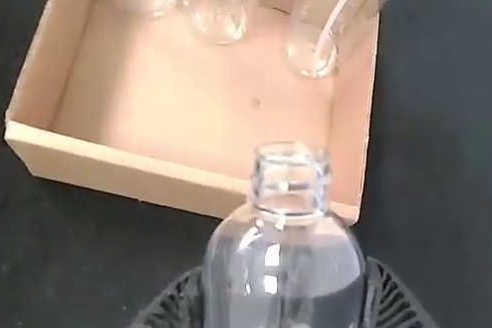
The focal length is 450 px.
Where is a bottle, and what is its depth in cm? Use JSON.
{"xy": [220, 4], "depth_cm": 26.5}
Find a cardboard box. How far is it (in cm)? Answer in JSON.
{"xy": [129, 107], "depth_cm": 23.8}
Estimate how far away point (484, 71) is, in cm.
32.4
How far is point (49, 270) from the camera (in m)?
0.210
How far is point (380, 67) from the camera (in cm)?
29.6
